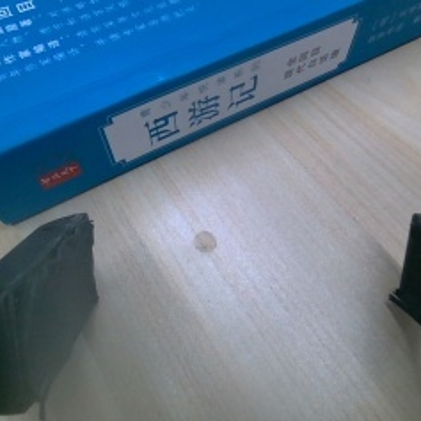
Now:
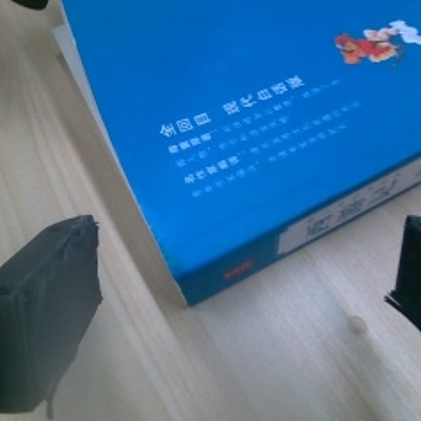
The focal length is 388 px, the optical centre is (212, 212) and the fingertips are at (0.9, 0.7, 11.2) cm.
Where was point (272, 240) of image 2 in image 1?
[95, 135]
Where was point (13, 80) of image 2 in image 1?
out of view
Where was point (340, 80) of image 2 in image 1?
out of view
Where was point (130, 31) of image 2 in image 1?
out of view
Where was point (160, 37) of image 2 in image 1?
out of view
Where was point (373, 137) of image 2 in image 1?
[226, 20]
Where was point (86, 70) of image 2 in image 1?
out of view
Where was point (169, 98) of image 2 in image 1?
out of view
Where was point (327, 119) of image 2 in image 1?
[175, 3]
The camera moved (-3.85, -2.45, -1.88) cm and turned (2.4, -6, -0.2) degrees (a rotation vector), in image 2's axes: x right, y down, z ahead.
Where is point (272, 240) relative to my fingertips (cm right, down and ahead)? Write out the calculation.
Same point in image 1: (95, 135)
Lens distortion: small
With the camera's turn undone = (95, 135) rotated by (-2.4, 6, 0.2) degrees = (139, 153)
Disparity in x = 139 − 272 = -133 px
Pixels from centre = 139 − 212 = -73 px
Depth = (focal length × move right − pixels from centre × move ahead) ÷ disparity = (388 × (-3.85) − (-73) × (-1.88)) ÷ (-133) = (-1493.8 − 137.24) ÷ (-133) = -1631.04 ÷ (-133) = 12.3 cm
Right of the camera = (x − centre x) × depth ÷ focal length = (272 − 212) × 12.3 ÷ 388 = 1.9 cm
Down from the camera = (y − centre y) × depth ÷ focal length = (240 − 212) × 12.3 ÷ 388 = 0.9 cm
From the fingertips = (right, down, depth) − fingertips = (1.9, 0.9, 12.3) − (0.9, 0.7, 11.2) = (1.0, 0.2, 1.1) cm
Would closing now pinch that exact spot? maybe
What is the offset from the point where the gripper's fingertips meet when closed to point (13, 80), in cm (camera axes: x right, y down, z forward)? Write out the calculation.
Same point in image 1: out of view, so can't triangulate
Depth by eye ≈ 21.3 cm
Right of the camera ≈ -11.1 cm
Down from the camera ≈ -7.3 cm
From the fingertips = (right, down, depth) − fingertips = (-11.1, -7.3, 21.3) − (0.9, 0.7, 11.2) = (-12.0, -8.0, 10.1) cm
Would closing now pinch that exact spot? no
